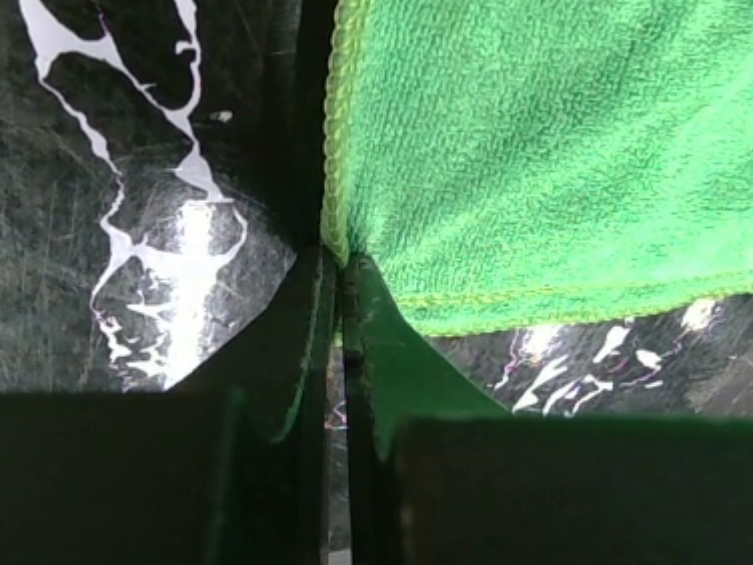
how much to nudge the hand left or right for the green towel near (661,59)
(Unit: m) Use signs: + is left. -0.058
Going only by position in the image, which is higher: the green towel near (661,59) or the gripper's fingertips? the green towel near (661,59)
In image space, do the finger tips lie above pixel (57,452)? yes
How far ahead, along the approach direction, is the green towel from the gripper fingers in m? 0.026
